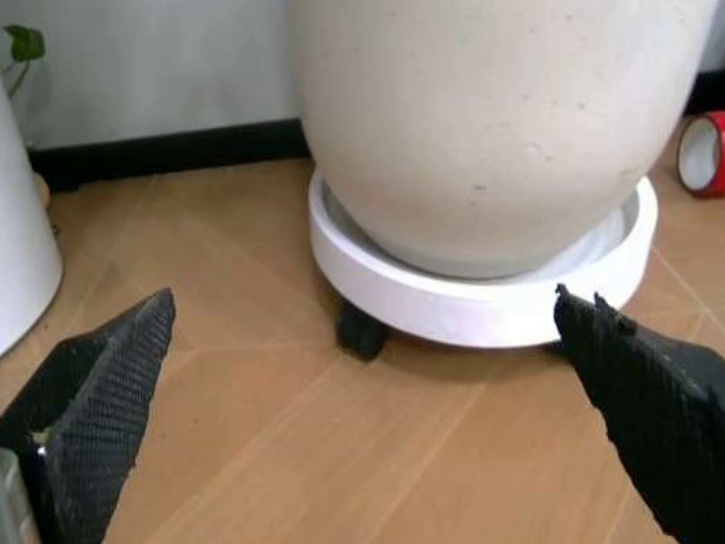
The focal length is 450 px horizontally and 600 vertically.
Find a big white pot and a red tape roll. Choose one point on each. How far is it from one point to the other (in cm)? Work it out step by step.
Big white pot: at (485, 101), depth ≈ 32.7 cm
Red tape roll: at (714, 149), depth ≈ 62.9 cm
Gap in the image plane ≈ 44.3 cm
Depth gap = 62.9 − 32.7 = 30.2 cm
Distance = √(gap in the image plane² + depth gap²) = √(44.3² + 30.2²) = 53.6 cm
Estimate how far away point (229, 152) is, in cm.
90.0
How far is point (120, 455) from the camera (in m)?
0.10
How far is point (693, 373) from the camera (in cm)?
8.3
